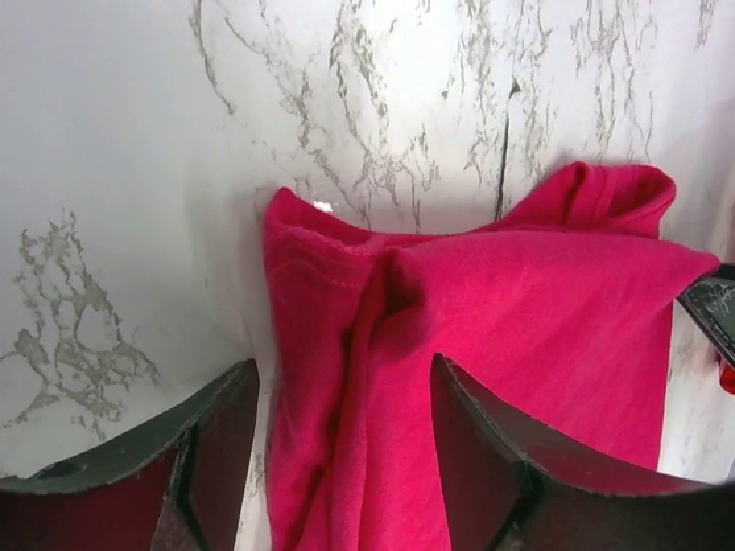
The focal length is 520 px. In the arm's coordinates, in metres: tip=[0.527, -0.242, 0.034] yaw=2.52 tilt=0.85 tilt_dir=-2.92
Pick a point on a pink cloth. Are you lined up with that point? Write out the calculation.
Pink cloth: pixel (548, 300)
Where the gripper would land if lowered straight down: (332, 366)
Error right in the picture ≈ 0.089 m
Error up in the picture ≈ 0.007 m
Picture right, in the arm's axes = (cos(yaw), sin(yaw)) = (cos(2.52), sin(2.52)) = (-0.813, 0.582)
Picture up, in the arm's axes = (-sin(yaw), cos(yaw)) = (-0.582, -0.813)
Move = error right × picture right + error up × picture up = 0.089 × (-0.813, 0.582) + 0.007 × (-0.582, -0.813) = (-0.076, 0.046) m
New position = tip + move = (0.527, -0.242) + (-0.076, 0.046) = (0.451, -0.196) m
Length of the move = √((-0.076)² + 0.046²) = 0.089 m
Lined up (within 0.02 m)? 0.089 ≥ 0.02, so no
